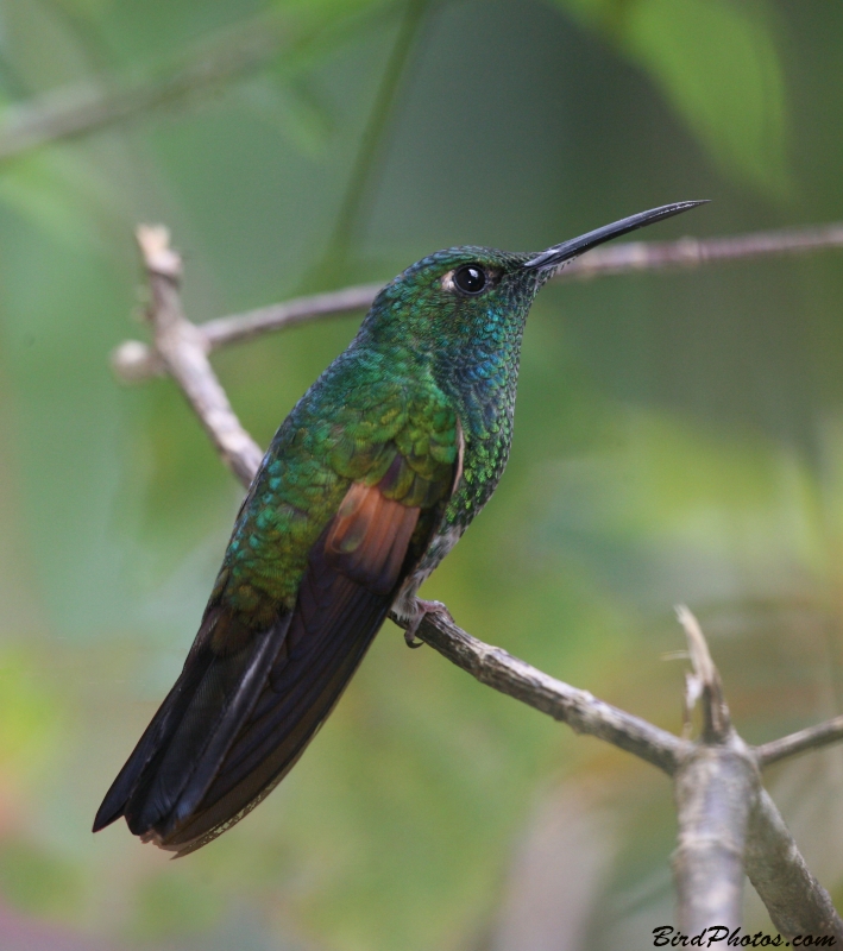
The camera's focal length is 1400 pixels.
The hummingbird near (341, 534) sits 14 cm from the camera.
